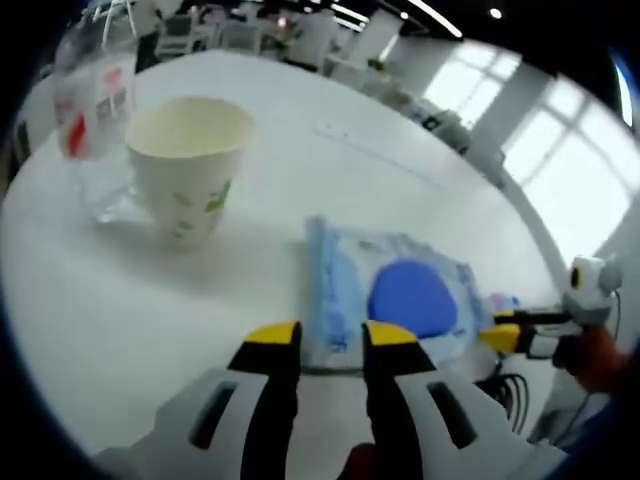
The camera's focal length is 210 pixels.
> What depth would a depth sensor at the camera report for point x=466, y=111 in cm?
235.0 centimeters
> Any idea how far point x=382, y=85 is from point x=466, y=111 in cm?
142.3 centimeters
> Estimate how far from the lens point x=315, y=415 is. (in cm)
9.1 centimeters
